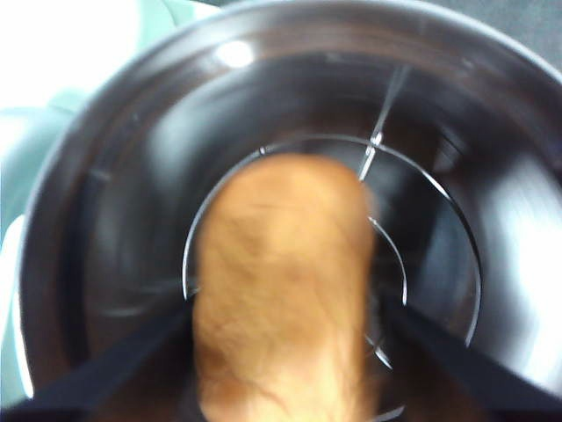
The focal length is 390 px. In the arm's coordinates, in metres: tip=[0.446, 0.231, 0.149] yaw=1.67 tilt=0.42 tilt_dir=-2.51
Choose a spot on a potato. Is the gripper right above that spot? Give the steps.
Potato: pixel (278, 290)
Where the gripper would land: (291, 305)
Gap right in the image ≈ 0.004 m
Gap up in the image ≈ 0.012 m
Image right, in the arm's axes = (cos(yaw), sin(yaw)) = (cos(1.67), sin(1.67)) = (-0.099, 0.995)
Image up, in the arm's axes = (-sin(yaw), cos(yaw)) = (-0.995, -0.099)
Move = gap right · image right + gap up · image up = 0.004 · (-0.099, 0.995) + 0.012 · (-0.995, -0.099) = (-0.012, 0.003) m
Goal = tip + move = (0.446, 0.231) + (-0.012, 0.003) = (0.434, 0.234) m
Length of the move = √((-0.012)² + 0.003²) = 0.012 m
Lined up (within 0.02 m)? 0.012 < 0.02, so yes
